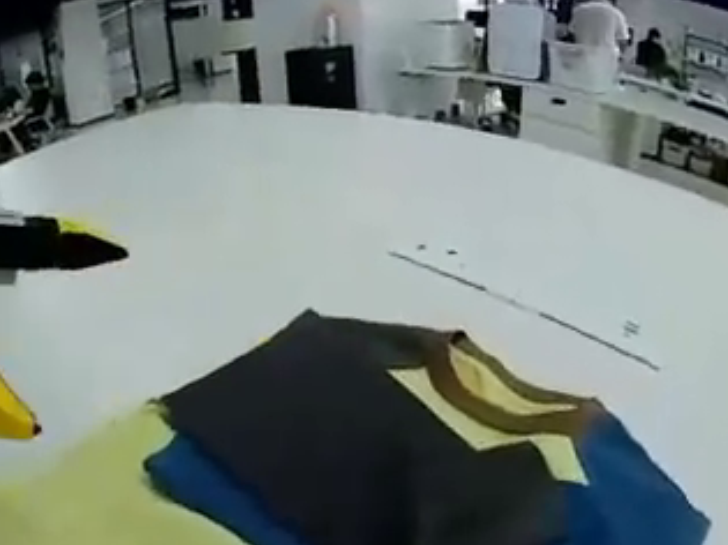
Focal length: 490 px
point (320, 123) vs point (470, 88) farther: point (470, 88)
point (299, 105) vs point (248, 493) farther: point (299, 105)
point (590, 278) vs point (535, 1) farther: point (535, 1)
